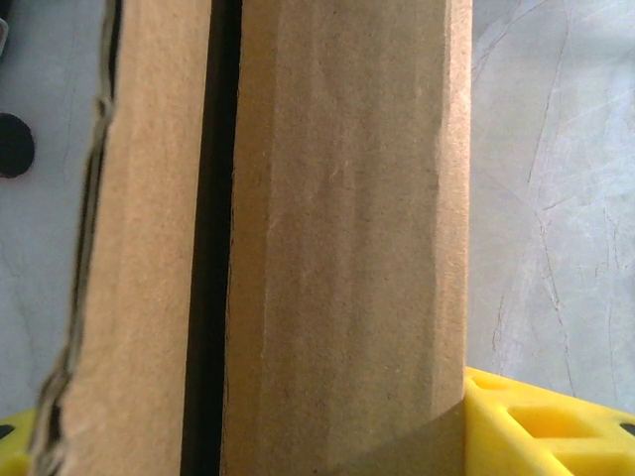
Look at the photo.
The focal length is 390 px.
What is the distance between the surface at (417, 203) and the surface at (467, 397), measured point to point? I need it in cm. Just the number.
3.9
checking depth order, the surface at (552, 261) or the surface at (417, 203) nearer the camera?
surface at (417, 203)
Say whether the surface at (541, 294) sits closer to the lens than the surface at (349, 373) does.
no
